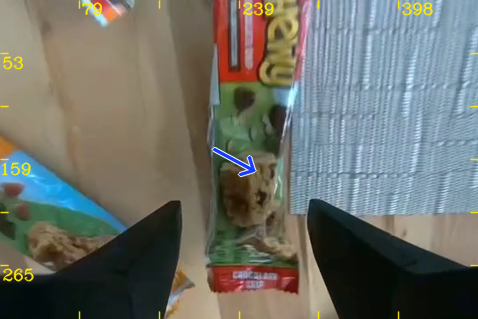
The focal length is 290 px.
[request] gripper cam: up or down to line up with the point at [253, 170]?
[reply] up
